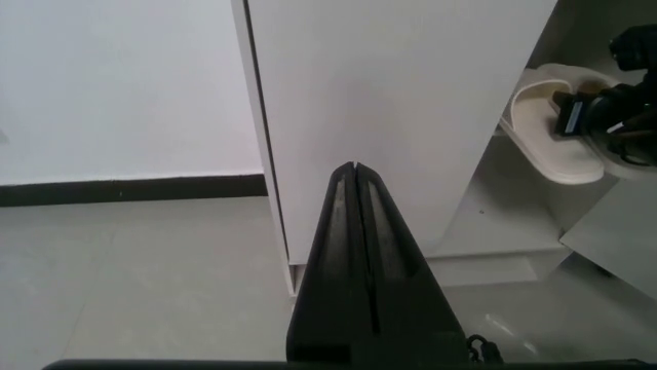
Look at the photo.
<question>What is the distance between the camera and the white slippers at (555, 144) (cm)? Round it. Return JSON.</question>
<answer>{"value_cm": 31}</answer>
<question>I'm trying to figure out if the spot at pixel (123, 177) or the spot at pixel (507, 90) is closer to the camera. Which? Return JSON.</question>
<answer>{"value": "spot at pixel (507, 90)"}</answer>
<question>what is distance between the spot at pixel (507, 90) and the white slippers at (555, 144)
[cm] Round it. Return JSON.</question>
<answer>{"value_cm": 10}</answer>
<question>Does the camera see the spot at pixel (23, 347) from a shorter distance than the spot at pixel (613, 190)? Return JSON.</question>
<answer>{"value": false}</answer>
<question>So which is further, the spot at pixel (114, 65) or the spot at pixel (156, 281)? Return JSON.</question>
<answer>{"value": "spot at pixel (156, 281)"}</answer>
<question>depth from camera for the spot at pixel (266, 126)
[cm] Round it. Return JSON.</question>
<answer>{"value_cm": 26}</answer>
